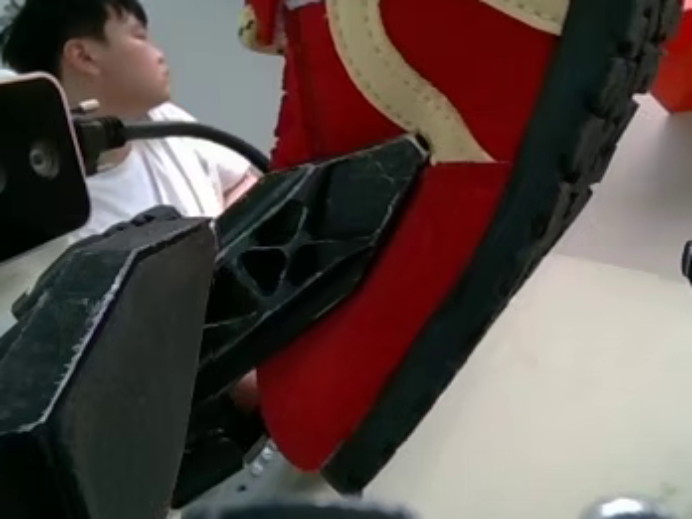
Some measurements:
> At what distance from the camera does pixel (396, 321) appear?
12.7 centimeters or so.
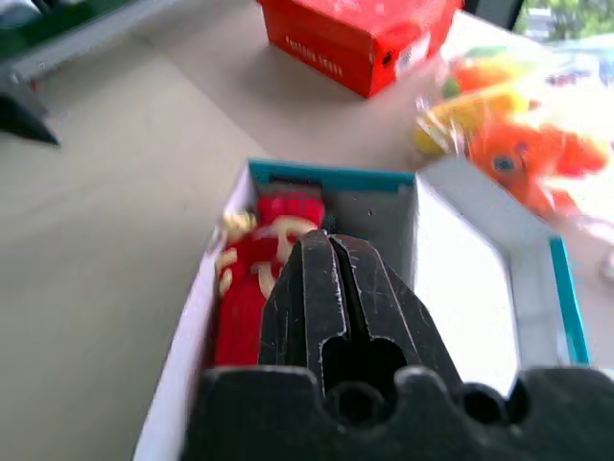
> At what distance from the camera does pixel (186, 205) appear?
35.2 centimeters or so.
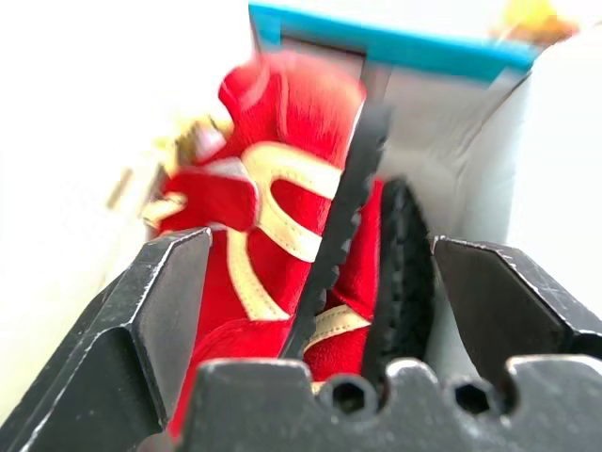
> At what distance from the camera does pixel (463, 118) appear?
28.1 centimeters or so.
